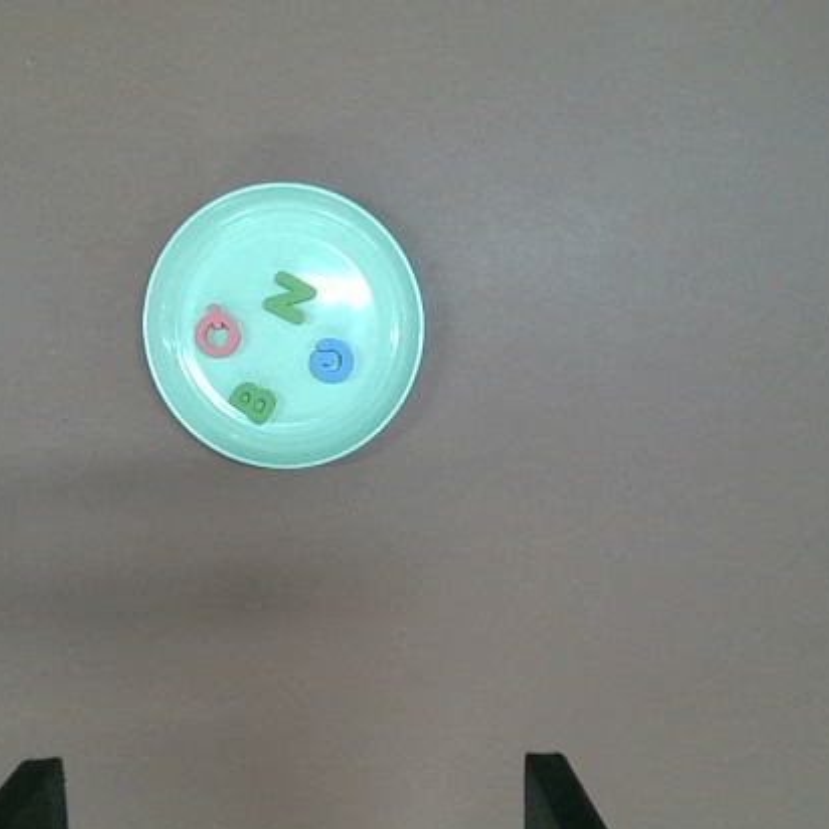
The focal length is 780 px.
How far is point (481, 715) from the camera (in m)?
0.623
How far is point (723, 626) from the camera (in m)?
0.606
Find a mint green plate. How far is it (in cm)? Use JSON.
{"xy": [282, 296], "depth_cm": 56.5}
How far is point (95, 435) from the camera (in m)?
0.590
